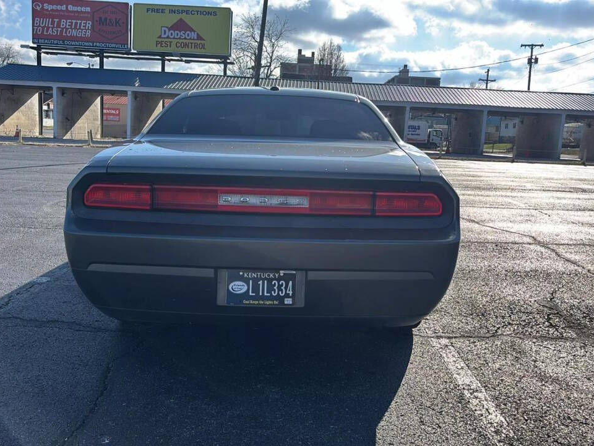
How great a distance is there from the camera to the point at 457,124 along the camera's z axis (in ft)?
145

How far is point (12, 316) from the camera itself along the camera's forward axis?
3.86 meters

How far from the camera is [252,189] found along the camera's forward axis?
2.75m

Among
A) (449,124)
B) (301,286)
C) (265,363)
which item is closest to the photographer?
(301,286)

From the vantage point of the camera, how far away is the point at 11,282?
4.66 m

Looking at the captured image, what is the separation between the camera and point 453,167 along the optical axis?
77.7ft

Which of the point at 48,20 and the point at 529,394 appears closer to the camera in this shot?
the point at 529,394

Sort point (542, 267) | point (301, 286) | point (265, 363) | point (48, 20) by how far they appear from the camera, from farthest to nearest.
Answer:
point (48, 20)
point (542, 267)
point (265, 363)
point (301, 286)

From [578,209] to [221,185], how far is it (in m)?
9.61

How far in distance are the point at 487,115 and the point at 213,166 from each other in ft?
133

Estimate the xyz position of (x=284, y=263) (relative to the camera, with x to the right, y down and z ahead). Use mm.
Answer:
(-57, 188, 2666)

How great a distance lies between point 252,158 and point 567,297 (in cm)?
325

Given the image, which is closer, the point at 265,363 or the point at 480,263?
the point at 265,363

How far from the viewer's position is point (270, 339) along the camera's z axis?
3.65 metres

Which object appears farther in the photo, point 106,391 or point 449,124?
point 449,124

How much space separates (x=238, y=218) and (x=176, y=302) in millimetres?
509

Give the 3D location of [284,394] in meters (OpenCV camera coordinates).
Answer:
(-0.07, 0.87, 2.92)

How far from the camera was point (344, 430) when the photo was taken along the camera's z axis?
257cm

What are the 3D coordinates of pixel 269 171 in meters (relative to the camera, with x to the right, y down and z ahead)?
(-0.13, -0.25, 2.75)

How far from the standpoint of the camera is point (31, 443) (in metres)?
2.33

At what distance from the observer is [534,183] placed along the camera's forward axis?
16.4 metres

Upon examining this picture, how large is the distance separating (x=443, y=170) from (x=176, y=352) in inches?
734

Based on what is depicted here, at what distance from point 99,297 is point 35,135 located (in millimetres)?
44727
